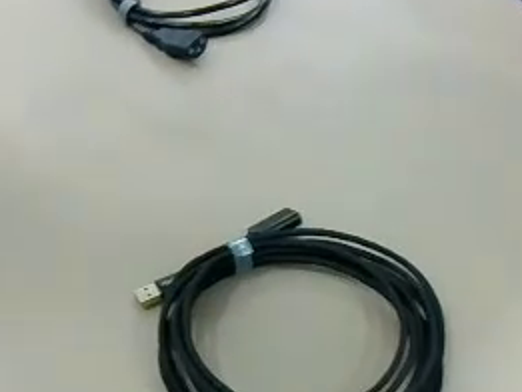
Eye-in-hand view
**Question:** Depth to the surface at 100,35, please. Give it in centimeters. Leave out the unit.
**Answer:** 61.6

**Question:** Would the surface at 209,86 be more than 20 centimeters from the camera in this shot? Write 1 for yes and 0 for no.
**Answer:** 1

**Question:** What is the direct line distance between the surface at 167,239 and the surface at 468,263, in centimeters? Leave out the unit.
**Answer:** 18.5

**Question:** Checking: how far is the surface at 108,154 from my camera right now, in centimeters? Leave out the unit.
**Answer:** 50.2

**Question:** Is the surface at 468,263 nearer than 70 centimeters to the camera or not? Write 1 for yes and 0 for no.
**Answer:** 1

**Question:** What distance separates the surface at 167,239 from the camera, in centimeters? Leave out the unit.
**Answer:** 44.4

